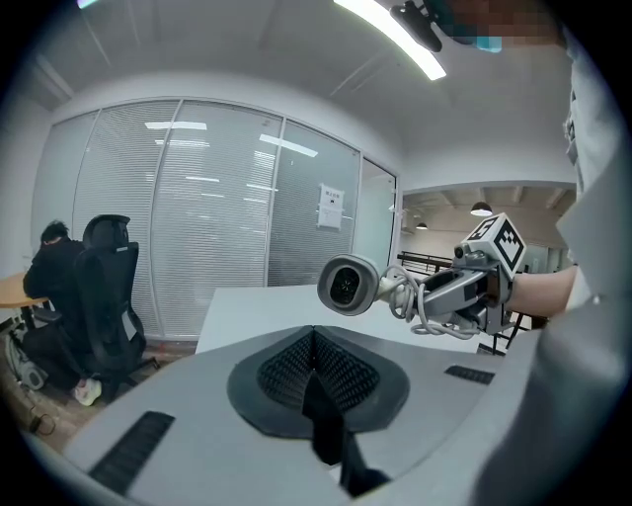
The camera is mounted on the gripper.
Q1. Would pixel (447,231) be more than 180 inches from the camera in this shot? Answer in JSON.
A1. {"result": false}

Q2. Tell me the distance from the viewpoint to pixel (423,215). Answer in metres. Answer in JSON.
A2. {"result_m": 3.085}

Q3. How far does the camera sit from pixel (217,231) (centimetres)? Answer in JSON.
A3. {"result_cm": 117.2}

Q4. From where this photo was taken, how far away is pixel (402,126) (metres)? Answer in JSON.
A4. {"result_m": 2.222}

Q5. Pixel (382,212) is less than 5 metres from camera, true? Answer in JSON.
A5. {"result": true}

